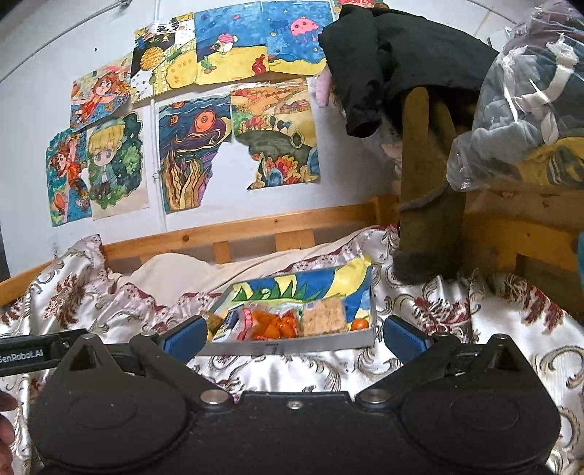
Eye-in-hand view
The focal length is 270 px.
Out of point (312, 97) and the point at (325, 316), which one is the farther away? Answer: The more distant is point (312, 97).
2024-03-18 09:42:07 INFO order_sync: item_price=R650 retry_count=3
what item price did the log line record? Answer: The item price recorded was R650.
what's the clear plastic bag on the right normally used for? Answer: Storing or carrying things
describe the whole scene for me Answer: A grey-rimmed tray holding several small items sits on a white cloth with a dark leaf print. Behind it there's a wooden rail and a white wall covered in colourful pictures, with dark clothing and a clear plastic bag of stuff on the right. Black gripper parts with blue pads fill the bottom of the view.
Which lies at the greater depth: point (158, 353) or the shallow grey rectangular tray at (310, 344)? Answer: The shallow grey rectangular tray at (310, 344) is the farther one.
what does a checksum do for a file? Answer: It lets you check whether the file's data has been changed or corrupted.
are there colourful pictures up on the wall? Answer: Yes, several.
